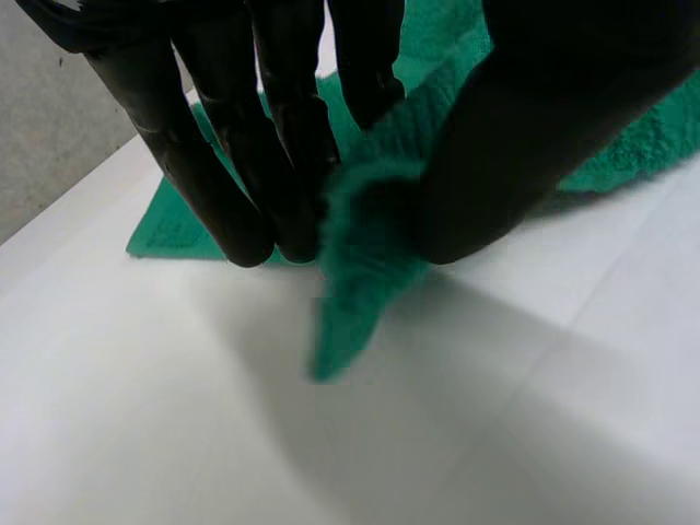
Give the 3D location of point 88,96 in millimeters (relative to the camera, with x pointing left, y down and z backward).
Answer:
(265, -171, -429)

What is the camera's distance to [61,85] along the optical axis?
0.415 m

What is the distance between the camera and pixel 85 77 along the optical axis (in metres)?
0.420

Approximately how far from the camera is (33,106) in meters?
0.415

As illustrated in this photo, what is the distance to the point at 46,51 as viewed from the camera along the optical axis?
39.6 centimetres

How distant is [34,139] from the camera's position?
0.429 m

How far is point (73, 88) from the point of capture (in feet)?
1.379

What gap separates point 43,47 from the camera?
0.394 m

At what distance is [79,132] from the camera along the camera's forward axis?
0.442m

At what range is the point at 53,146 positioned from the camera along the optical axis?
1.436ft
